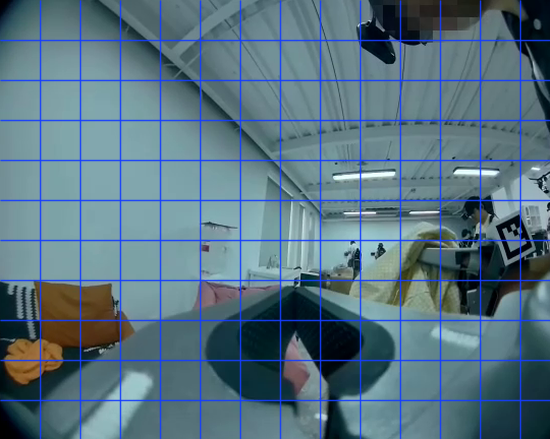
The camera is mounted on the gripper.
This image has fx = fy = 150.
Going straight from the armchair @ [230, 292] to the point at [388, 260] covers 4 feet.
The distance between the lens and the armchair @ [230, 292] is 3 feet.
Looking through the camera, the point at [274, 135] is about 7 feet away.
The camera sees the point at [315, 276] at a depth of 9 feet.
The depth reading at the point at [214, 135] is 5 feet.
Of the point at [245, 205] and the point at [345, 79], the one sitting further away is the point at [245, 205].
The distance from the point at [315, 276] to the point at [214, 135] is 9 feet.
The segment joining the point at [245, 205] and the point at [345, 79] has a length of 6 feet.
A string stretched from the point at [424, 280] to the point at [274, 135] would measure 8 feet.
